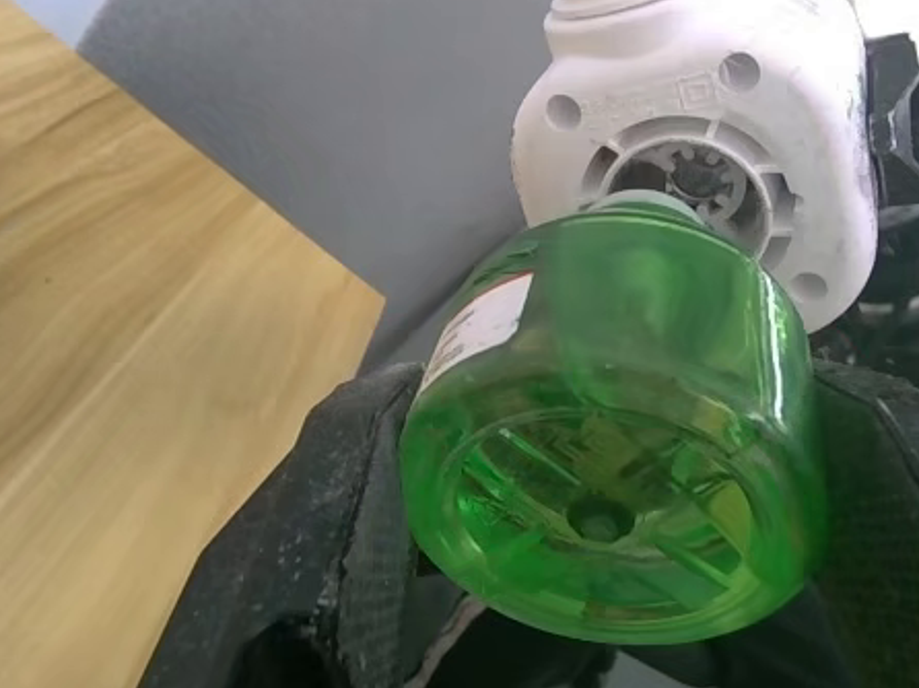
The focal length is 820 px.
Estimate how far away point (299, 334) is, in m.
0.449
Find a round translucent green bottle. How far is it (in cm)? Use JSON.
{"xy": [610, 452], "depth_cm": 7.7}
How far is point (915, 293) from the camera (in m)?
0.293
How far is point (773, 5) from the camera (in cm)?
12.0
